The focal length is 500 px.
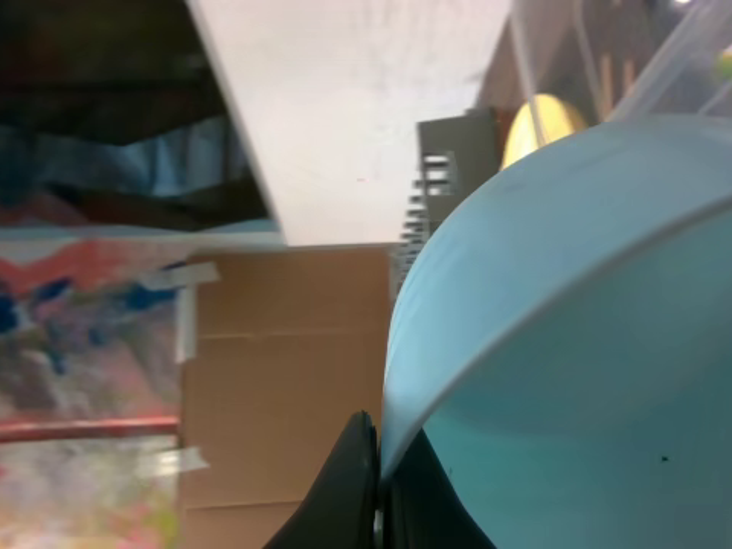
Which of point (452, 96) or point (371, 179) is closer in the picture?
point (452, 96)

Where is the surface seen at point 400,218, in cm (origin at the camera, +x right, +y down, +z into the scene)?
(7.9, -12.7, 112.8)

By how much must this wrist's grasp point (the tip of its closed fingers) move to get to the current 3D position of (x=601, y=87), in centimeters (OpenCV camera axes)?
(17.0, -17.1, 26.0)

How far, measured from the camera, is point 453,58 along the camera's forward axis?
0.638 m

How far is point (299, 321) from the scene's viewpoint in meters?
1.217

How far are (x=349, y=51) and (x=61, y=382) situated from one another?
1.128 m

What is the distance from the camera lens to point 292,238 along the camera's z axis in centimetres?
124.2

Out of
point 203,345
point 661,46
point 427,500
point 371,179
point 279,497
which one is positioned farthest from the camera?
point 203,345

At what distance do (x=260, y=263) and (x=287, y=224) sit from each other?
0.159 meters

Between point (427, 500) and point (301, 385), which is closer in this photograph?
point (427, 500)

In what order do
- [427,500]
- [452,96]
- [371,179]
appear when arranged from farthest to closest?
[371,179]
[452,96]
[427,500]

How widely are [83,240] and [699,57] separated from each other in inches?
56.24

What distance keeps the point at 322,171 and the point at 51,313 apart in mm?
877

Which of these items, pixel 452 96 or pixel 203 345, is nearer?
pixel 452 96

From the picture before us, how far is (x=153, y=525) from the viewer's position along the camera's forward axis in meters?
1.180

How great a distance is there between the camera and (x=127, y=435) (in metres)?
1.232

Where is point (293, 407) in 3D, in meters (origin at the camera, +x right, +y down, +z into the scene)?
(-0.168, 0.312, 1.161)

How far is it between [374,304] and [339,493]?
1169 mm

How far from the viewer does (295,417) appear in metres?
1.156

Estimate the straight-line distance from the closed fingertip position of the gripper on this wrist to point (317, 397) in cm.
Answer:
110.9

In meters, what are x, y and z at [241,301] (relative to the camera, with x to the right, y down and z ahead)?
(-0.306, 0.066, 1.229)

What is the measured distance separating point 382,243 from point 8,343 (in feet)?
3.263

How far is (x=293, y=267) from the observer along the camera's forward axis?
125.5 centimetres

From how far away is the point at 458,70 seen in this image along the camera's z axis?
65.8 centimetres

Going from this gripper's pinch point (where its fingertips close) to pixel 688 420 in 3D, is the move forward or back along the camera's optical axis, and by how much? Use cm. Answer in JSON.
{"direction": "forward", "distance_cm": 4.3}

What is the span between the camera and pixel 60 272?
1.315m

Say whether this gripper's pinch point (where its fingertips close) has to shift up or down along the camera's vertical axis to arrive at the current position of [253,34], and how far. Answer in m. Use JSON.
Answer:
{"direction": "up", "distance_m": 0.322}
